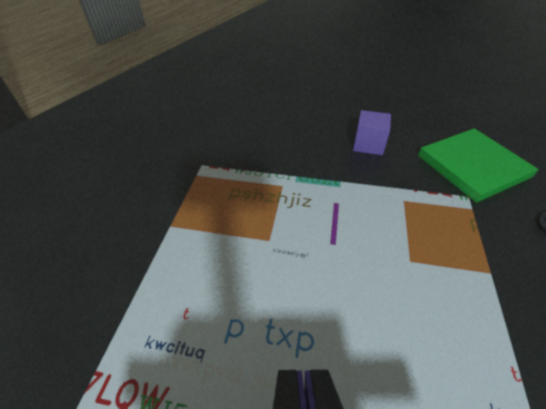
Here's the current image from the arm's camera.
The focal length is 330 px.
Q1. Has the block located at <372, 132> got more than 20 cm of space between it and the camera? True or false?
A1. true

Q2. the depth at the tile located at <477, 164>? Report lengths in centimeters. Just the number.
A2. 26

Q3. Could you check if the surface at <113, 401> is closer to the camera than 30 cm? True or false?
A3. true

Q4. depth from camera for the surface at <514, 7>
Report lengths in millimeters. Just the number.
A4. 524

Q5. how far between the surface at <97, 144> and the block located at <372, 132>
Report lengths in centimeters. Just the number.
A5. 24

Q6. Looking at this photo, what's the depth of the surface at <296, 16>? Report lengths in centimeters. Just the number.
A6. 51

